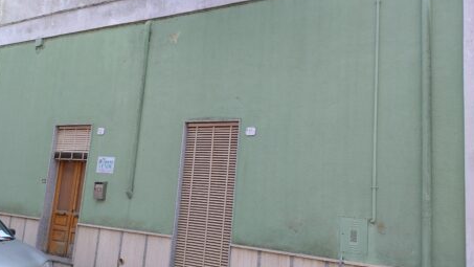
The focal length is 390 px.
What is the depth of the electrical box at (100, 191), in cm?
698.4
